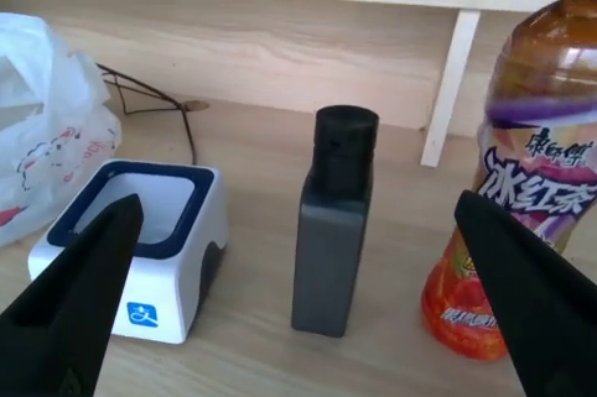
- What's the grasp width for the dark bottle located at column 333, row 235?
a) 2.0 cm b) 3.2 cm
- b
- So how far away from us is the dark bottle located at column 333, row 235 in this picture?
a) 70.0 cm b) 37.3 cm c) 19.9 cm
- c
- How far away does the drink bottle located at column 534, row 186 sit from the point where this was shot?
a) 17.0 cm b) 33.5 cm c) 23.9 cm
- a
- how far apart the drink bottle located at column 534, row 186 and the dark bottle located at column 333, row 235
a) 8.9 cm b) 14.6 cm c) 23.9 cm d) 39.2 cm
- a
